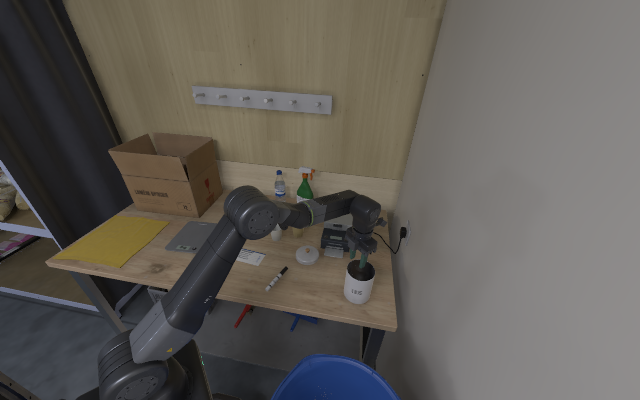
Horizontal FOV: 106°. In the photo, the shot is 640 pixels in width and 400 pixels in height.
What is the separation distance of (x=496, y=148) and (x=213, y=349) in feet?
5.454

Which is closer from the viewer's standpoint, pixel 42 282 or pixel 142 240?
pixel 142 240

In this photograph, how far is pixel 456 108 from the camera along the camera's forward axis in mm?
716

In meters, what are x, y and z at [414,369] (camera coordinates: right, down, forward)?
(0.307, 0.550, 0.790)

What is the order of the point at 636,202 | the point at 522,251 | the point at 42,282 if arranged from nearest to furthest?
the point at 636,202 → the point at 522,251 → the point at 42,282

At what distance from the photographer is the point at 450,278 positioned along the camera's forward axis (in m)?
0.613

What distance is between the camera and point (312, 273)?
1.058 m

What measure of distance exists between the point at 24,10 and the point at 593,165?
1.929 meters

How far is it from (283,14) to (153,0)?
62.0 cm

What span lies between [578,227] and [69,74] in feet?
6.334

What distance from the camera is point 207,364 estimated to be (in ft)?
5.017

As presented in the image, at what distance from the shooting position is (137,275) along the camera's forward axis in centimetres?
101.5

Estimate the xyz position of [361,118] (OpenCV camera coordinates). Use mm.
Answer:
(211, -414, 1236)

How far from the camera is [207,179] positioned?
1387 millimetres

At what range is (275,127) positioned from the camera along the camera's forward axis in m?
1.340

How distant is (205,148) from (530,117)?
1.342 meters

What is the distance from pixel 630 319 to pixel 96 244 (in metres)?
1.635

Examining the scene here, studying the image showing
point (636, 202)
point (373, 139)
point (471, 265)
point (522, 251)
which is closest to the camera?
point (636, 202)

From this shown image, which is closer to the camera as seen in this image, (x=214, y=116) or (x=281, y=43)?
(x=281, y=43)

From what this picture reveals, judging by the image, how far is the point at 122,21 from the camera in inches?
46.89

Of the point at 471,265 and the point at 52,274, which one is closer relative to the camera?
the point at 471,265

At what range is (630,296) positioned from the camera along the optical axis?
230 millimetres

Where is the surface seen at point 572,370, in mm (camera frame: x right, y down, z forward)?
(286, 193, 276)
